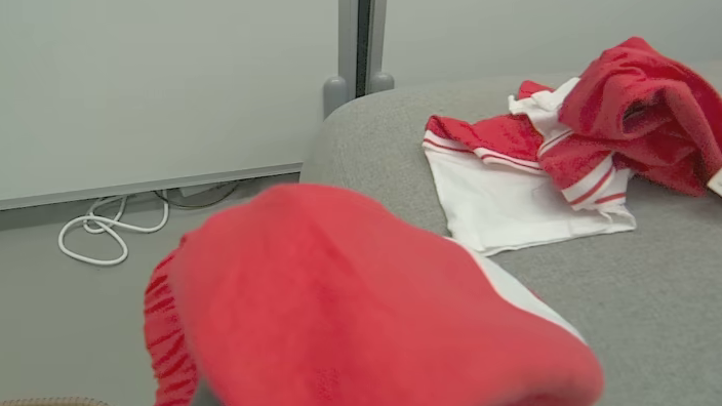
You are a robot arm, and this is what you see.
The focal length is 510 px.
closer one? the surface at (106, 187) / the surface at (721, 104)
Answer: surface at (721, 104)
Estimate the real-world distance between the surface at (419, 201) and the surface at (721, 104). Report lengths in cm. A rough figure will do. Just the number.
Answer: 20
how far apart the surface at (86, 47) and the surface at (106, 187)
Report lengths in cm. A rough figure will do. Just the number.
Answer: 25
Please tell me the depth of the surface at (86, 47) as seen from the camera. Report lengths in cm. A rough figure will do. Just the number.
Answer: 68
